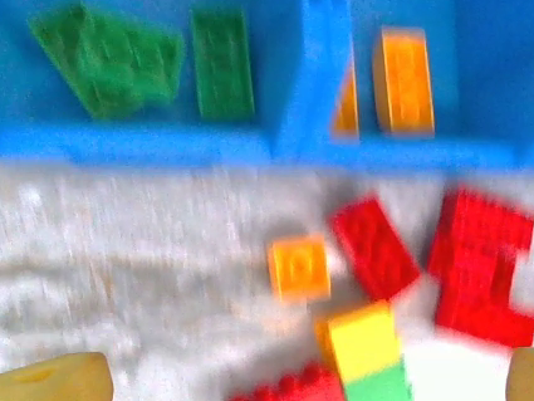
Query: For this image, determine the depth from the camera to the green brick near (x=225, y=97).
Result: The depth is 293 millimeters.
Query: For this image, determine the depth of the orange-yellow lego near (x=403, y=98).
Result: The depth is 319 millimeters.
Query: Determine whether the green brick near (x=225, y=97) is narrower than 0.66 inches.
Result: no
